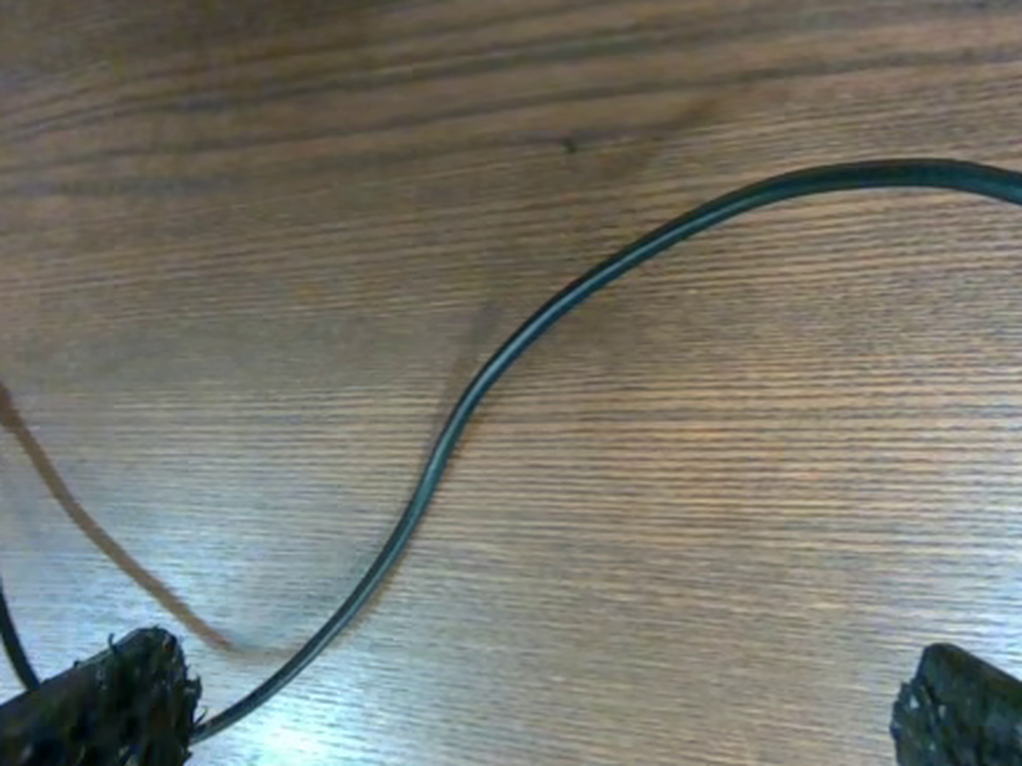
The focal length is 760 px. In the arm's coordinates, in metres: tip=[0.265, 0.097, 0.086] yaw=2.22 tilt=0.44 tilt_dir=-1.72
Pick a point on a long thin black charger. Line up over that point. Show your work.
Long thin black charger: pixel (483, 380)
Going straight down, the gripper lands at: (679, 498)
Error right in the picture ≈ -0.051 m
Error up in the picture ≈ 0.027 m
Picture right, in the arm's axes = (cos(yaw), sin(yaw)) = (cos(2.22), sin(2.22)) = (-0.605, 0.797)
Picture up, in the arm's axes = (-sin(yaw), cos(yaw)) = (-0.797, -0.605)
Move = error right × picture right + error up × picture up = -0.051 × (-0.605, 0.797) + 0.027 × (-0.797, -0.605) = (0.009, -0.057) m
New position = tip + move = (0.265, 0.097) + (0.009, -0.057) = (0.274, 0.040) m
Distance to move = √(0.009² + (-0.057)²) = 0.058 m
Already lined up (within 0.02 m)? 0.058 ≥ 0.02, so no
